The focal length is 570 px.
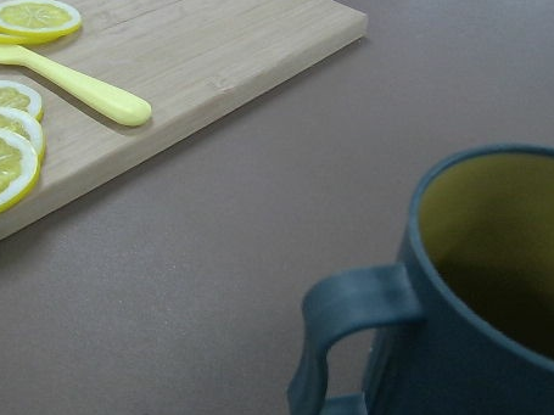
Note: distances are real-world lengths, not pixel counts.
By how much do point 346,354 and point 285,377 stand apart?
0.027m

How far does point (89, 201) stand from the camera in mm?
278

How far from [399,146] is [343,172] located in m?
0.042

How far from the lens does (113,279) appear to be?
0.805 ft

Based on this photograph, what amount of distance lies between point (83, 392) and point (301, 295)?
96 mm

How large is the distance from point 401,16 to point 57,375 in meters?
0.364

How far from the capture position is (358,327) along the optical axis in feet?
0.463

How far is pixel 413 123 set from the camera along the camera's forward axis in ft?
1.129

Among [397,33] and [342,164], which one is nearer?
[342,164]

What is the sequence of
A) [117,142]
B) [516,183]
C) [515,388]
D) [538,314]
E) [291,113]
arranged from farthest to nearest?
[291,113] > [117,142] > [538,314] > [516,183] > [515,388]

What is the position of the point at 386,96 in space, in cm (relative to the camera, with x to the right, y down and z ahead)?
(7.0, -7.1, 36.3)

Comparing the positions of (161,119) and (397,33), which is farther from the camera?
(397,33)

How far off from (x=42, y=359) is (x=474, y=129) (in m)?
0.267

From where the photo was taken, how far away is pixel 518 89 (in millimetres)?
379

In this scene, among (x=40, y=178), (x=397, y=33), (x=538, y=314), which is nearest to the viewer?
(x=538, y=314)

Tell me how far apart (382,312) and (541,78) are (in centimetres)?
31.4

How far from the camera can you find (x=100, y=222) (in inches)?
10.58

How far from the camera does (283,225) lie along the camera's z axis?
27.6cm

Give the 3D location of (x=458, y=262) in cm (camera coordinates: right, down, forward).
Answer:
(6.3, 1.9, 20.0)

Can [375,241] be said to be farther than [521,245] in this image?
Yes

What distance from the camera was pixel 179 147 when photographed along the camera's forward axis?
1.026 ft

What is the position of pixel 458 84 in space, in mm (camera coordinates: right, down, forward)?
(120, -82, 379)

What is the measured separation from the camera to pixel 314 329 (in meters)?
0.148
